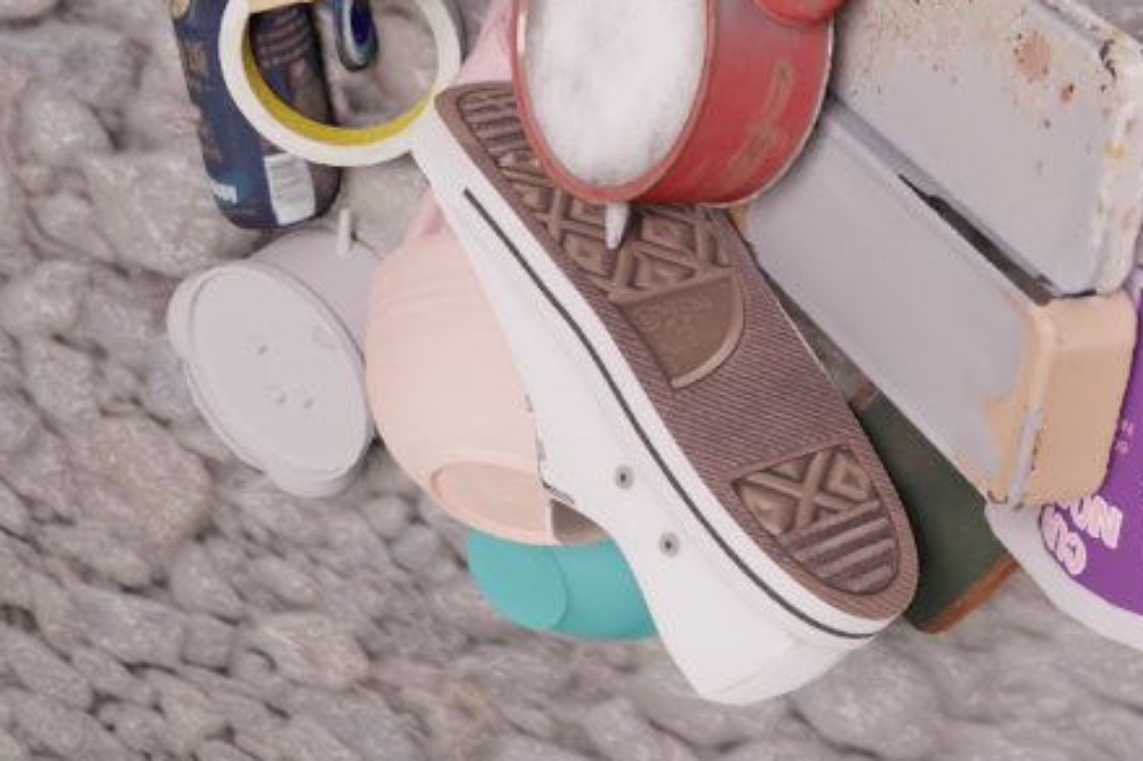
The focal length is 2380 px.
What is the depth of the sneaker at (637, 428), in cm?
81.4
